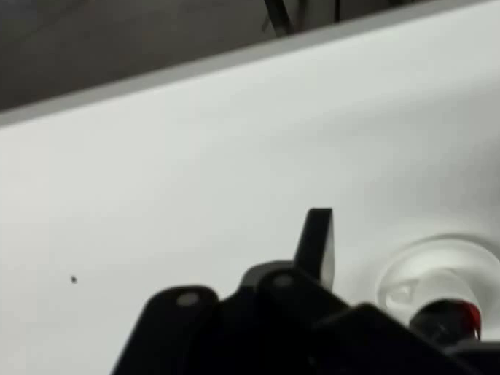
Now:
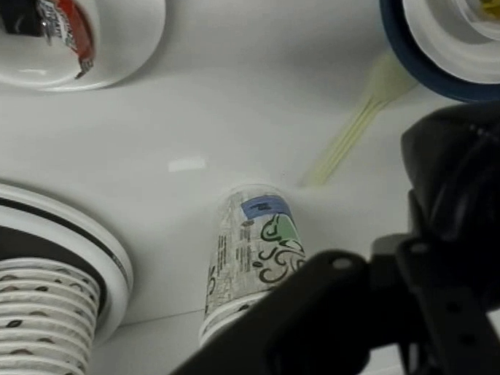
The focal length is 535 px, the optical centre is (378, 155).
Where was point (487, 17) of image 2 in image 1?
out of view
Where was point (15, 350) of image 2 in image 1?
out of view
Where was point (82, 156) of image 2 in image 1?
hidden
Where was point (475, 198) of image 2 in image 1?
moved
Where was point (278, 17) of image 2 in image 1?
out of view
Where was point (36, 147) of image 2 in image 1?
hidden
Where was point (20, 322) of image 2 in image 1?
out of view
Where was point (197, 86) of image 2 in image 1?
out of view
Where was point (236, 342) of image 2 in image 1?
on the gripper
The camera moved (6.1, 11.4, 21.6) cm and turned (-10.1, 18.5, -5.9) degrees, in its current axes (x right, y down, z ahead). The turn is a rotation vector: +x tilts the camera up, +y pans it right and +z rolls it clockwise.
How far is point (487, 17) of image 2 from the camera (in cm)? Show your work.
In image 1: out of view, so can't triangulate
Estimated depth ≈ 31.5 cm
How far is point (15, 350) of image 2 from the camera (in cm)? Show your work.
In image 1: out of view, so can't triangulate
Estimated depth ≈ 34.7 cm
